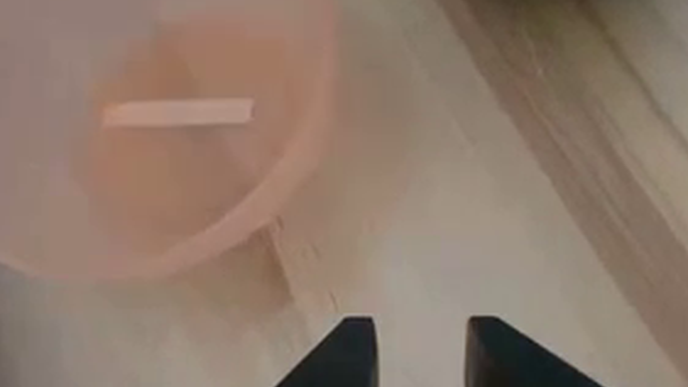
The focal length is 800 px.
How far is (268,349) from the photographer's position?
316 mm

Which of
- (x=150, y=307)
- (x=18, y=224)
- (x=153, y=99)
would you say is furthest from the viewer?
(x=153, y=99)

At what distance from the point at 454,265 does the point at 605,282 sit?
0.187ft

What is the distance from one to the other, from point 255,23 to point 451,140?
109mm

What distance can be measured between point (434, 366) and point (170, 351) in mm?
108

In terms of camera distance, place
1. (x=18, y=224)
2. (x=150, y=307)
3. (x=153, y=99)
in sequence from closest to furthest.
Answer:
(x=18, y=224), (x=150, y=307), (x=153, y=99)

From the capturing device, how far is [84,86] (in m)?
0.38

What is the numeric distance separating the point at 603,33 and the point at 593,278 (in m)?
0.10

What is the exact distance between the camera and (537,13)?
0.34m

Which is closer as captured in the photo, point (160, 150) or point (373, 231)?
point (373, 231)

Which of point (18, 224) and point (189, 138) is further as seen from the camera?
point (189, 138)

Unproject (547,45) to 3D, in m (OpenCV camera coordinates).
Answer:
(0.084, -0.061, 0.330)

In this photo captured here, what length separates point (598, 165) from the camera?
12.14 inches

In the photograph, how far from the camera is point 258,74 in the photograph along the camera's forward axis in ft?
1.18

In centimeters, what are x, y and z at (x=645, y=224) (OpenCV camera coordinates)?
(11.3, 1.2, 29.7)

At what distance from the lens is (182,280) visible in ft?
1.10

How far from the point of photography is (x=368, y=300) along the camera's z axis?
31.3 centimetres

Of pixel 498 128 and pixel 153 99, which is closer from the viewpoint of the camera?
pixel 498 128

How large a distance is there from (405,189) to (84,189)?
5.59 inches

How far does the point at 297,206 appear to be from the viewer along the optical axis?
333 millimetres

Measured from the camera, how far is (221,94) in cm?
35.9

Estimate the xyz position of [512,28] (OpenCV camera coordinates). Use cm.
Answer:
(7.1, -6.9, 33.6)

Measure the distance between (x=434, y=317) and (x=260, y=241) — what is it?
0.08 meters
